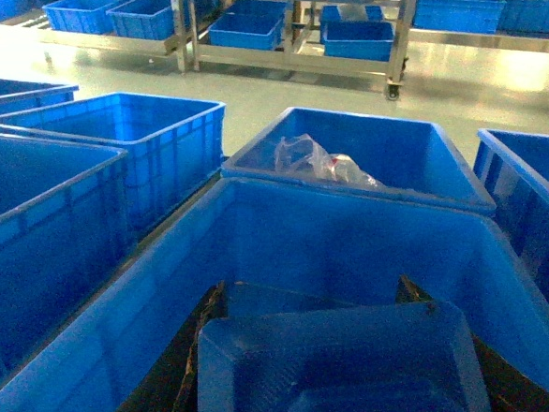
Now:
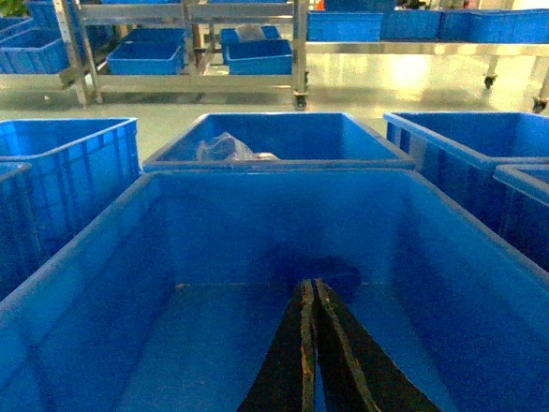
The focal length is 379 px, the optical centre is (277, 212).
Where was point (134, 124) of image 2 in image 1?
[222, 109]
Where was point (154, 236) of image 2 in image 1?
[222, 239]
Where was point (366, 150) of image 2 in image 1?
[449, 174]
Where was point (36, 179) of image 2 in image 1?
[130, 162]
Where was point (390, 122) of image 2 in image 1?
[483, 141]
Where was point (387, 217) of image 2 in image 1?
[453, 260]
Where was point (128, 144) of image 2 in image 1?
[214, 129]
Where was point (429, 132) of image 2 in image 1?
[524, 166]
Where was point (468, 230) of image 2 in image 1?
[533, 311]
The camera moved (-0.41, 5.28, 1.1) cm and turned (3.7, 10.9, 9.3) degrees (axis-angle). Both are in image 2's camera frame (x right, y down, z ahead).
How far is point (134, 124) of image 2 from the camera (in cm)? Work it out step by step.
In image 1: (222, 109)
Lens distortion: small
Corrected for the turn = (222, 109) rotated by (-3.7, -10.9, -9.3) degrees = (132, 147)
Disparity in y = 147 - 124 = 23 px
Pixels from centre = 147 - 212 = -65 px
Depth = (focal length * move down - pixels from centre * move ahead) / disparity = (379 * 5.28 - (-65) * 1.1) / 23 = (2001.12 - (-71.5)) / 23 = 2072.62 / 23 = 90.1 cm
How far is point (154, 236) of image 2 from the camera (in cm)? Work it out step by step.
In image 1: (222, 239)
Lens distortion: small
Corrected for the turn = (222, 239) rotated by (-3.7, -10.9, -9.3) degrees = (152, 281)
Disparity in y = 281 - 236 = 45 px
Pixels from centre = 281 - 212 = 69 px
Depth = (focal length * move down - pixels from centre * move ahead) / disparity = (379 * 5.28 - 69 * 1.1) / 45 = (2001.12 - 75.9) / 45 = 1925.22 / 45 = 42.8 cm
